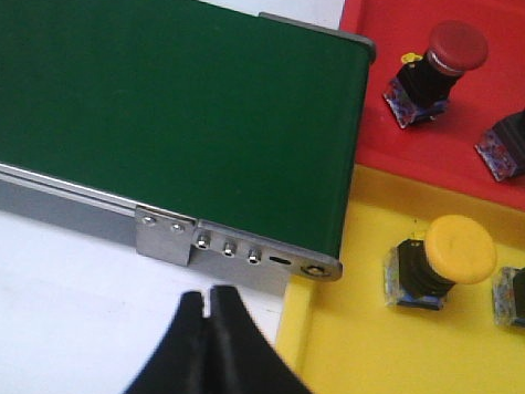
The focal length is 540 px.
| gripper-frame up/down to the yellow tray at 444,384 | Down 154 mm. |
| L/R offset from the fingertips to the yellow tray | Right 138 mm. |
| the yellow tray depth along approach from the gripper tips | 165 mm. |
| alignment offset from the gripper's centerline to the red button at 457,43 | Right 154 mm and up 32 mm. |
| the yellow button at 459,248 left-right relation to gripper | Right. |
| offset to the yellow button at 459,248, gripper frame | Right 128 mm, down 61 mm and forward 158 mm. |
